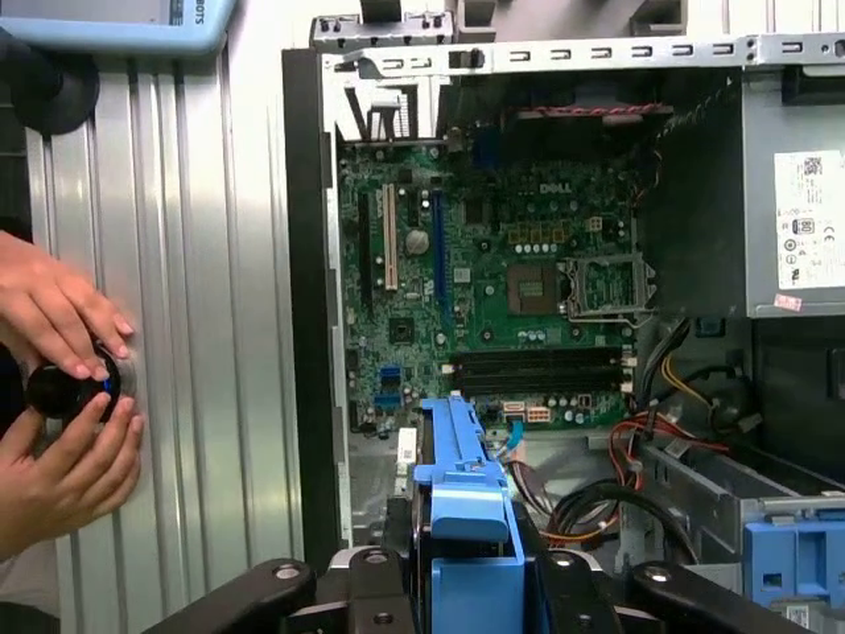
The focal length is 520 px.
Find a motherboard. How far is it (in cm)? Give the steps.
Pixel: (497, 284)
Endpoints: (493, 169), (499, 424)
Size in pixels = sqrt((499 - 493)^2 + (424 - 169)^2) = 255 px
True size ≈ 21.4 cm
Distance = focal length * true size / size in pixels = 520 * 21.4 / 255 = 43.6 cm
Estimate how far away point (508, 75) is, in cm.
28.3
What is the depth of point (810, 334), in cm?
37.6
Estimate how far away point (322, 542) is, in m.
0.288
